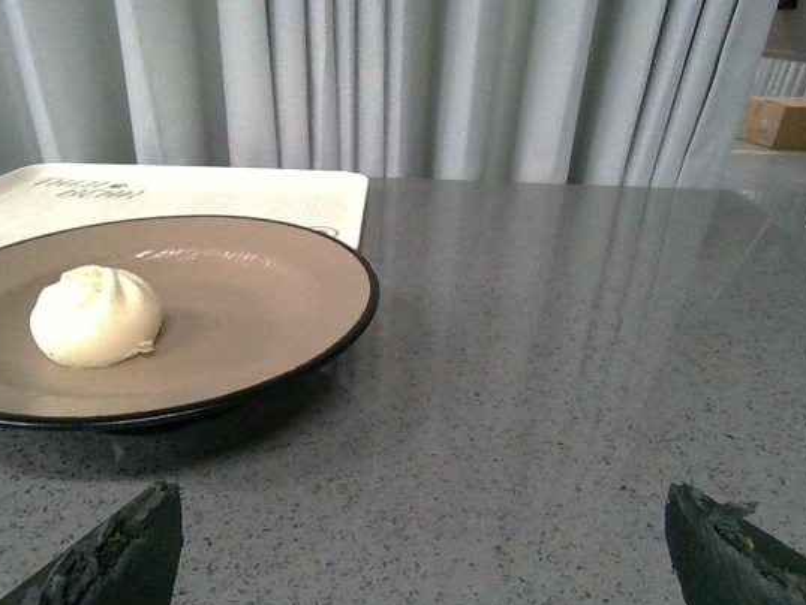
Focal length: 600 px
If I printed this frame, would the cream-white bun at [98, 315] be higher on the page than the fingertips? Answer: yes
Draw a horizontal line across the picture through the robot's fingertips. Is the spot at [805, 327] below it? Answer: no
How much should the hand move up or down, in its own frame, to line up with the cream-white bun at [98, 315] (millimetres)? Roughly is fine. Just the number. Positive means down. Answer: 42
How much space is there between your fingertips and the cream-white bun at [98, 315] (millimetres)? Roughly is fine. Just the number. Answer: 208
